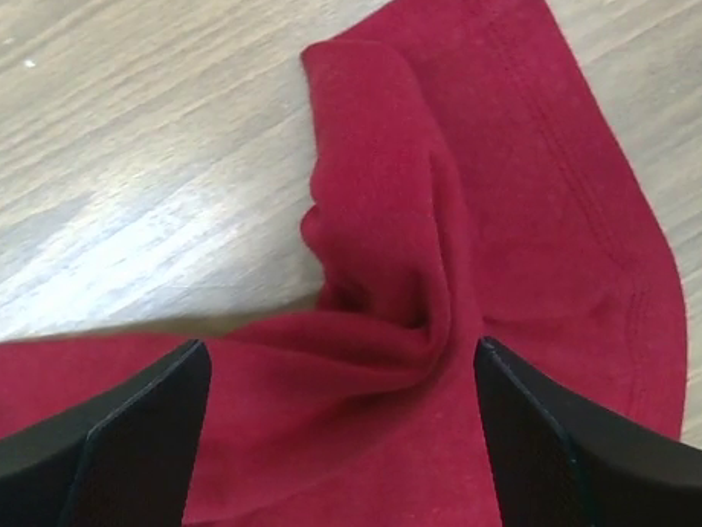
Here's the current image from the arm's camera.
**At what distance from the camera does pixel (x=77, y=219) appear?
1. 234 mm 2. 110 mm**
1

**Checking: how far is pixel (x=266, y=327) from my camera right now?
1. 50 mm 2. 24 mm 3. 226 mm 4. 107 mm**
3

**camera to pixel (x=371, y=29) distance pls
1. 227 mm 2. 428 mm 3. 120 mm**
1

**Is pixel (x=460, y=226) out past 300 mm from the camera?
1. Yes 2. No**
2

